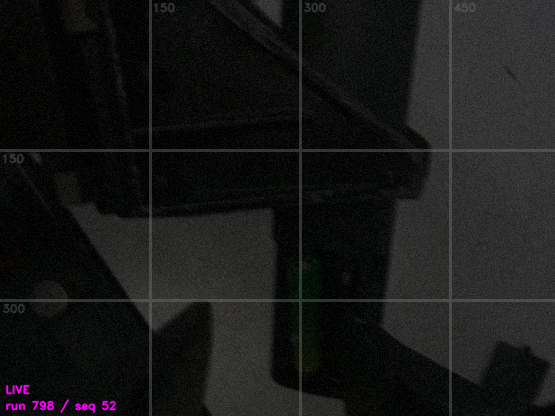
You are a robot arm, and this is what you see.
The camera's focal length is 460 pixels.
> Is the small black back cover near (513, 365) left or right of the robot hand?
right
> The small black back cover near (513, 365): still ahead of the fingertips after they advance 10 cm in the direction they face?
no
